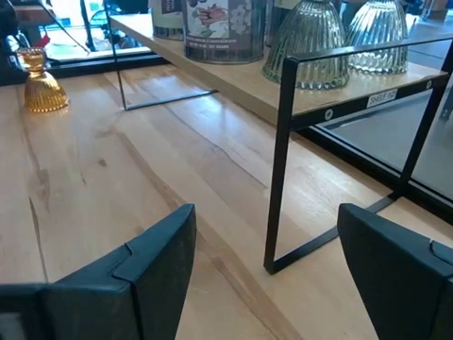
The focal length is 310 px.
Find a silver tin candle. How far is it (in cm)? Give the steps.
Pixel: (224, 23)
Opposite edges: (185, 32), (263, 32)
Span in the image = 263 - 185 = 78 px
Real span ≈ 6.7 cm
Distance from the camera = focal length * real span / span in the image = 310 * 6.7 / 78 = 26.6 cm
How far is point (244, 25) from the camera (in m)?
0.251
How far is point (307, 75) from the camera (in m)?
0.214
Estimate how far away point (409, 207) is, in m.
0.346
